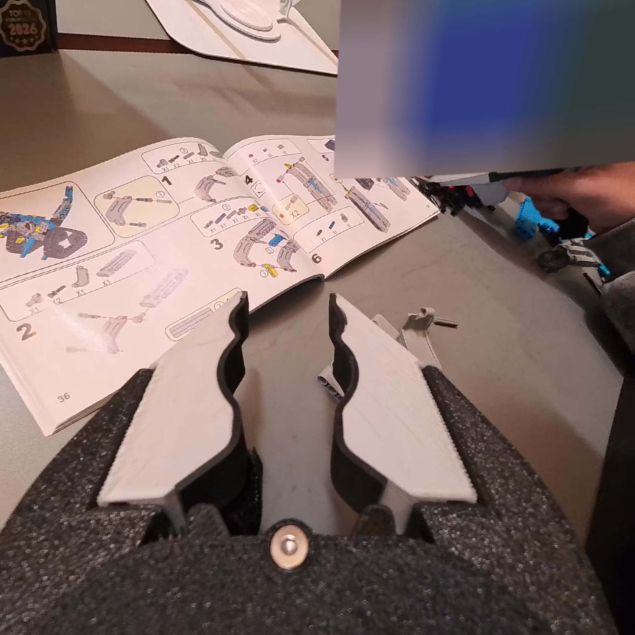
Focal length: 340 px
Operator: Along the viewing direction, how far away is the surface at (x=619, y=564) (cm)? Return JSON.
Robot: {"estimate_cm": 21.0}
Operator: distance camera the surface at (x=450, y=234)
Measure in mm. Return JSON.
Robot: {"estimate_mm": 356}
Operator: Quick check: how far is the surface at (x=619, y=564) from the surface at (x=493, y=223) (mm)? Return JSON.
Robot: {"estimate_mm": 325}
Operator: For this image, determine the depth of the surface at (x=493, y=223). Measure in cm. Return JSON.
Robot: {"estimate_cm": 40.9}
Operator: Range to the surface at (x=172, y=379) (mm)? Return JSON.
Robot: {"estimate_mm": 86}
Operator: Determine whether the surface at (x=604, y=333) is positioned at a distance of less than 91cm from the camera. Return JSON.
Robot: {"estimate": true}
